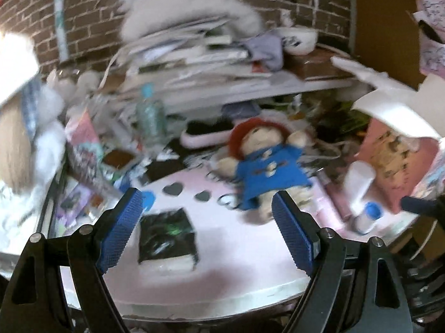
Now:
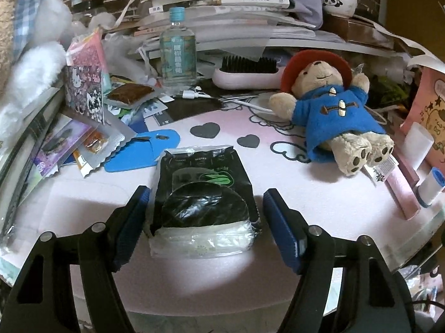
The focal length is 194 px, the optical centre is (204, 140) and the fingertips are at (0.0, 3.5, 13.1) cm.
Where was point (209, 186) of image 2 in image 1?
[167, 236]
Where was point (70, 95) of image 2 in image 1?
[73, 163]
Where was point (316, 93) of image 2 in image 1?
[254, 155]
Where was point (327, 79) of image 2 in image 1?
[263, 143]
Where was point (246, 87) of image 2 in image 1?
[208, 144]
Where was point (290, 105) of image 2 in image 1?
[232, 168]
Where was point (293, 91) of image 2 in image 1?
[238, 152]
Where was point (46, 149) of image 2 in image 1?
[64, 206]
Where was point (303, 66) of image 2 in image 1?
[245, 133]
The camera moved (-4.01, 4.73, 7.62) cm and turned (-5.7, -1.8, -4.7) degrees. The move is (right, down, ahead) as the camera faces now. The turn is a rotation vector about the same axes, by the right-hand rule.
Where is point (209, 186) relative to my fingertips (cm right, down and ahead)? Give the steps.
Same point in image 1: (167, 236)
Lens distortion: too large to triangulate
Depth by eye ≈ 10.9 cm
Right of the camera = (x - centre x) * depth / focal length = (209 - 204) * 10.9 / 194 = 0.3 cm
Down from the camera = (y - centre y) * depth / focal length = (186 - 140) * 10.9 / 194 = 2.6 cm
From the fingertips = (right, down, depth) - fingertips = (0.3, 2.6, 10.9) - (0.0, 3.5, 13.1) = (0.3, -0.9, -2.2) cm
Would the fingertips close on that exact spot? maybe
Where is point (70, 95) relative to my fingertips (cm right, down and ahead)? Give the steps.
Same point in image 1: (73, 163)
Lens distortion: too large to triangulate
Depth by eye ≈ 18.7 cm
Right of the camera ≈ -16.1 cm
Down from the camera ≈ -5.3 cm
From the fingertips = (right, down, depth) - fingertips = (-16.1, -5.3, 18.7) - (0.0, 3.5, 13.1) = (-16.1, -8.8, 5.6) cm
Would the fingertips close on that exact spot? no
